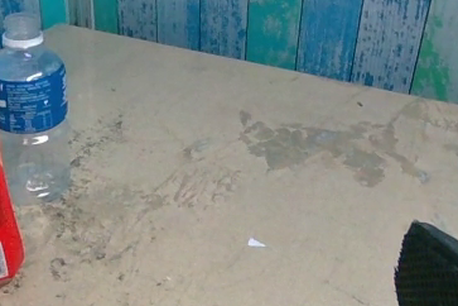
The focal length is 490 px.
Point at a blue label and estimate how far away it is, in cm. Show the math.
Position in the image: (30, 106)
Edge pixels: (29, 81), (36, 132)
Span in the image = √((36 − 29)² + (132 − 81)²) = 51 px
Real span ≈ 4.2 cm
Depth = focal length × real span ÷ span in the image = 490 × 4.2 ÷ 51 = 40.4 cm
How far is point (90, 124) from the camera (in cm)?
54.6
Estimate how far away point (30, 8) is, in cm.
80.8
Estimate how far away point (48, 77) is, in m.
0.385
